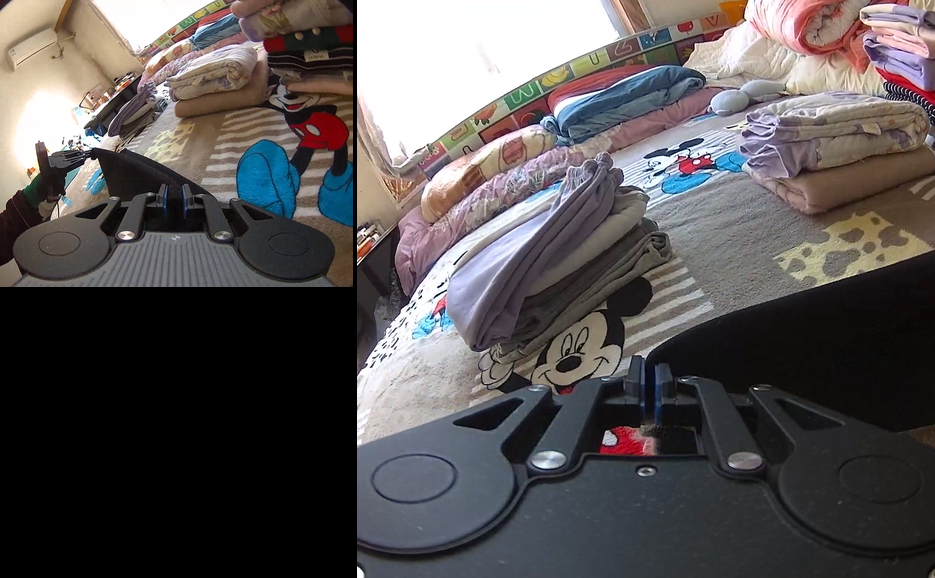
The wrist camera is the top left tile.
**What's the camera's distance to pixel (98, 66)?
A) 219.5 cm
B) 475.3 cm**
A

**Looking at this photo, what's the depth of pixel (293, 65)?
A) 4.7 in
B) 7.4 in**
B

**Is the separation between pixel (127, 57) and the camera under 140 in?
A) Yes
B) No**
A

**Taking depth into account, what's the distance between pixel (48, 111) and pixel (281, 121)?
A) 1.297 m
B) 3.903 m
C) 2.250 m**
C

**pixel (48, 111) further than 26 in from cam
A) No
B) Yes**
B

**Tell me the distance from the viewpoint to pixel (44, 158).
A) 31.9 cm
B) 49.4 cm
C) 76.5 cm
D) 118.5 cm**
A

